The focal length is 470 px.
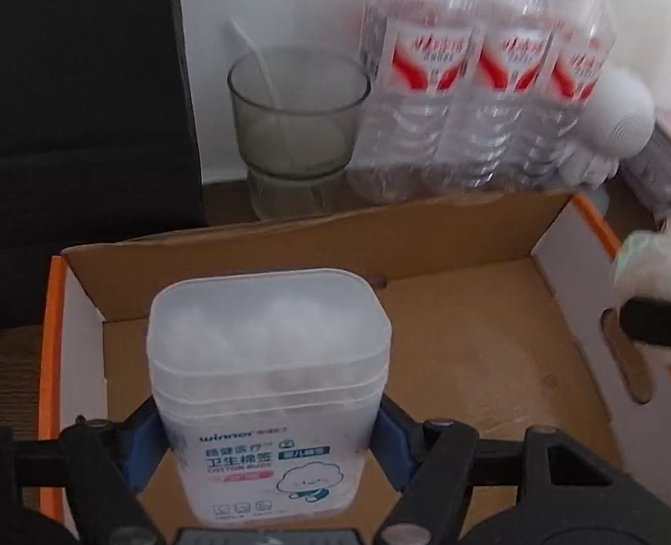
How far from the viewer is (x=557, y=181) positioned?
0.40m

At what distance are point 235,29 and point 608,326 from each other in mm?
310

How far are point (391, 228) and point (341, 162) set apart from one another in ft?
0.18

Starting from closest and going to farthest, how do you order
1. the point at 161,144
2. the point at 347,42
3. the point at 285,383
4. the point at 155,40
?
1. the point at 285,383
2. the point at 155,40
3. the point at 161,144
4. the point at 347,42

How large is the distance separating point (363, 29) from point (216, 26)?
9.3cm

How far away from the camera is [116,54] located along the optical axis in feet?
0.50

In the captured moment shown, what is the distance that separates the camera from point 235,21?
26.4 cm

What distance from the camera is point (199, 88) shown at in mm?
294

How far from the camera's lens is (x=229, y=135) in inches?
13.00

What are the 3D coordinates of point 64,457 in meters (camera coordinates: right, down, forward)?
(-0.052, 0.037, 0.076)

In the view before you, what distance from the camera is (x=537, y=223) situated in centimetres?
31.2

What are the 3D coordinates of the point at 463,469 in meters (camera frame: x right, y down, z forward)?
(0.025, 0.037, 0.082)

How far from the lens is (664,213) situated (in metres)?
0.40

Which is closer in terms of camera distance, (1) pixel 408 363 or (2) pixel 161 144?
(2) pixel 161 144

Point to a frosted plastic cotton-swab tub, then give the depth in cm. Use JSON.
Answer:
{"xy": [267, 387], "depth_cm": 10.6}

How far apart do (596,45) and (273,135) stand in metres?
0.24

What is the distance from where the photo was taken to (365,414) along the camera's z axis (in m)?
0.12

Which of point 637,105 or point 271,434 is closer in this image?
point 271,434
